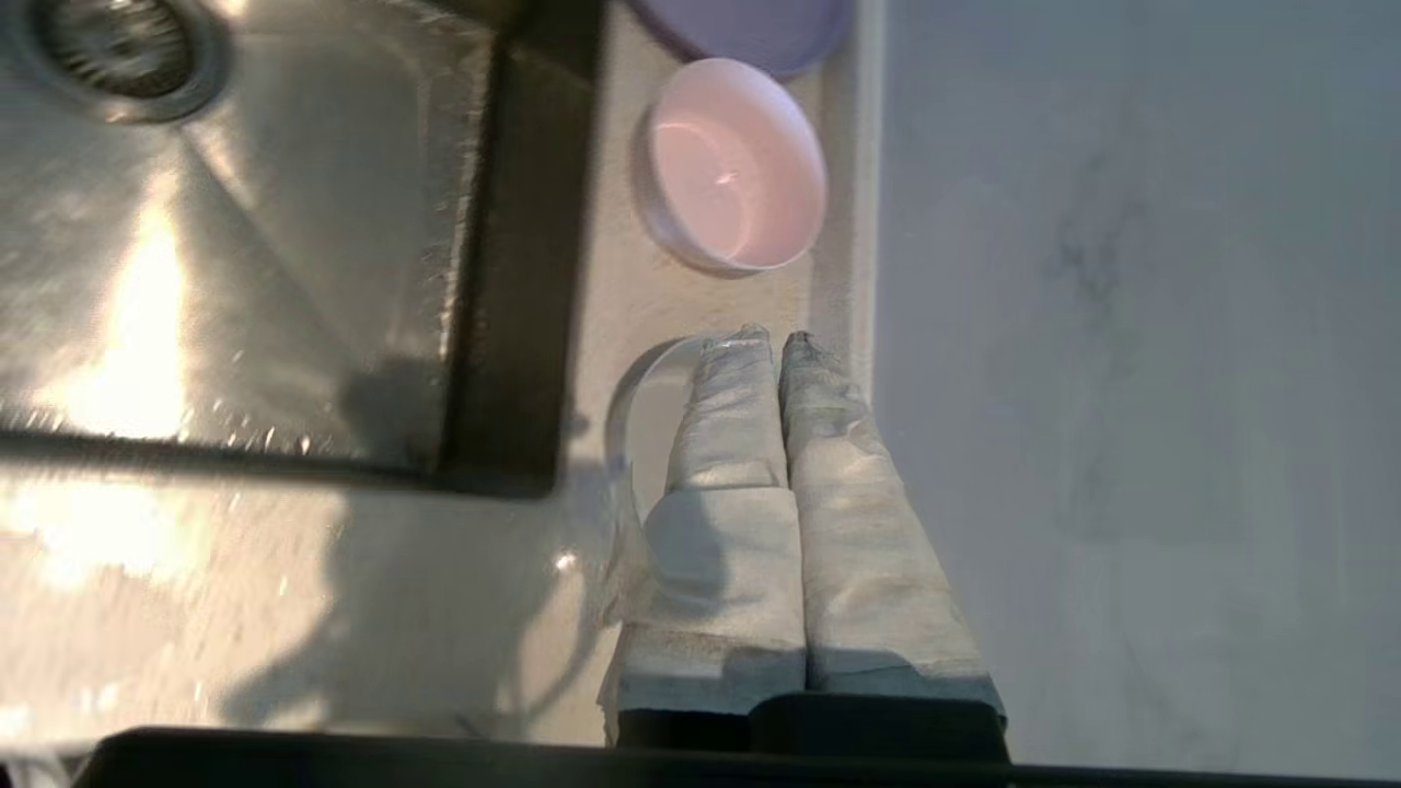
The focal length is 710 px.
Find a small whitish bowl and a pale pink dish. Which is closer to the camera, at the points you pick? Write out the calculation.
Small whitish bowl: at (650, 427), depth ≈ 40.3 cm
Pale pink dish: at (737, 164), depth ≈ 44.4 cm
Compare the depths: 40.3 < 44.4
Closer to the camera: small whitish bowl
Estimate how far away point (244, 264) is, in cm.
50.0
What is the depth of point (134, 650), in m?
0.266
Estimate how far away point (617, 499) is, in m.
0.394
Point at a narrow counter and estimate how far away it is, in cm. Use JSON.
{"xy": [614, 285], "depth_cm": 41.2}
